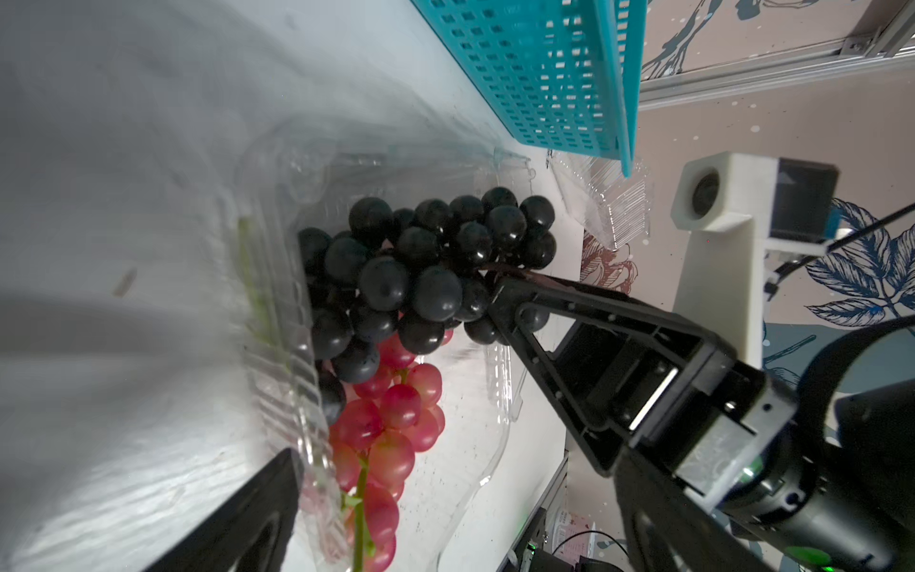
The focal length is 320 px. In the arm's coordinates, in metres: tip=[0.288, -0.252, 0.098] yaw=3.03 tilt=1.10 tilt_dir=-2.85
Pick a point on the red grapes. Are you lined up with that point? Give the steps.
Red grapes: at (391, 426)
Where the gripper would land if lowered straight down: (326, 412)
Offset right in the picture ≈ 0.029 m
Offset up in the picture ≈ -0.018 m
Picture right, in the arm's axes = (cos(yaw), sin(yaw)) = (cos(3.03), sin(3.03)) = (-0.994, 0.111)
Picture up, in the arm's axes = (-sin(yaw), cos(yaw)) = (-0.111, -0.994)
Move = offset right · picture right + offset up · picture up = 0.029 · (-0.994, 0.111) + (-0.018) · (-0.111, -0.994) = (-0.027, 0.021) m
Target = tip + move = (0.288, -0.252) + (-0.027, 0.021) = (0.261, -0.231) m
Distance to move = √((-0.027)² + 0.021²) = 0.034 m
Lined up (within 0.02 m)? 0.034 ≥ 0.02, so no
